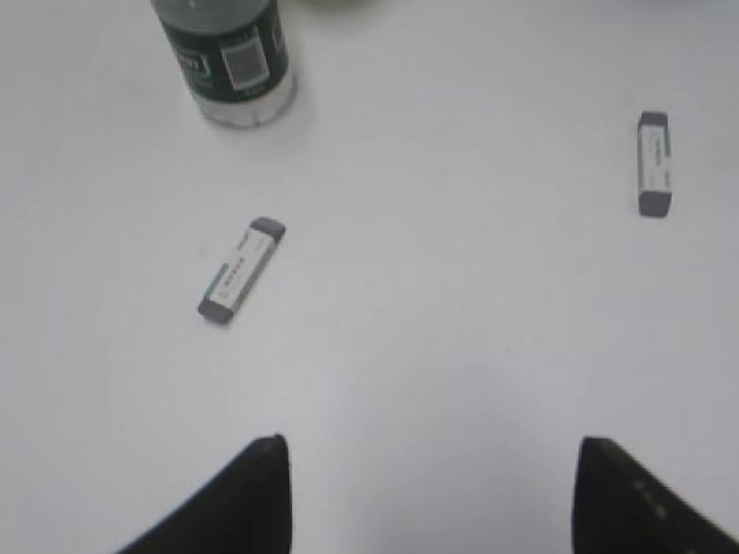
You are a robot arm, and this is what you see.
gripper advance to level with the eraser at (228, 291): 222 mm
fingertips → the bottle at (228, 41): 281 mm
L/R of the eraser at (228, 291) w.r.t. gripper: Left
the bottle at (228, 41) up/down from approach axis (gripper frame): Up: 74 mm
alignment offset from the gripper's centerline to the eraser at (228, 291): Left: 100 mm / down: 44 mm
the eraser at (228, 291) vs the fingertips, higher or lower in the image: Higher
